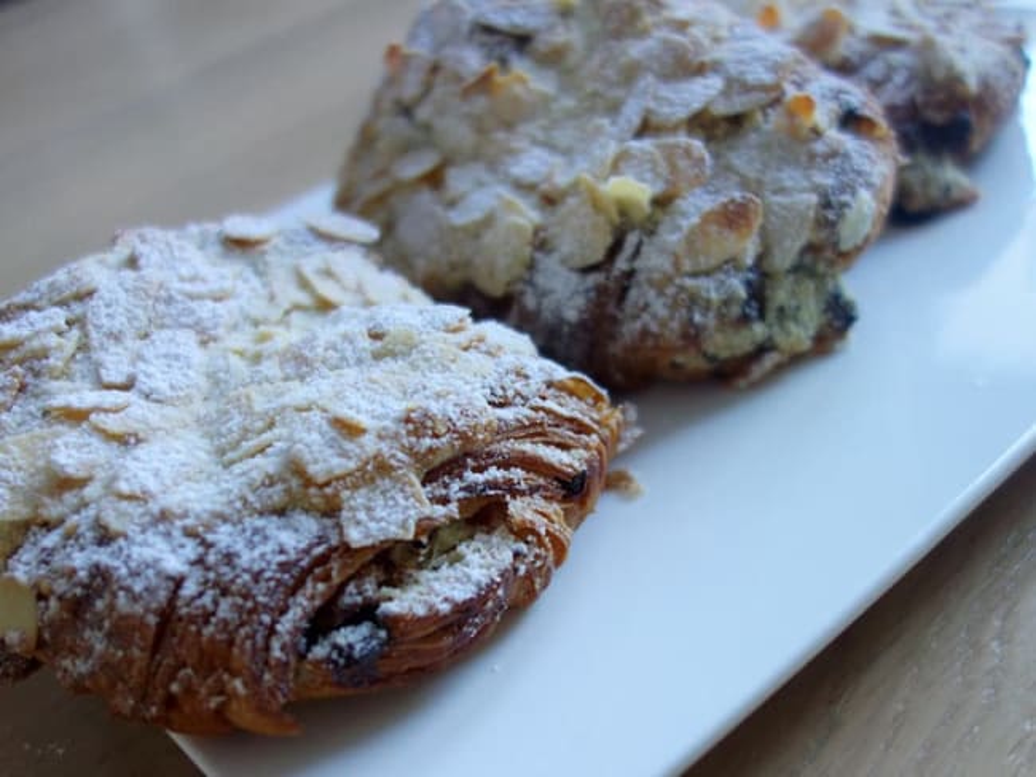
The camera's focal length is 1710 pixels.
Estimate depth: the toasted almond flake at x=345, y=228.
A. 0.297 m
B. 0.138 m
C. 0.639 m

A

Estimate depth: the spot at x=918, y=601.
A. 0.132 m
B. 0.262 m

B

Estimate depth: the spot at x=625, y=476.
A. 0.278 m
B. 0.427 m

A

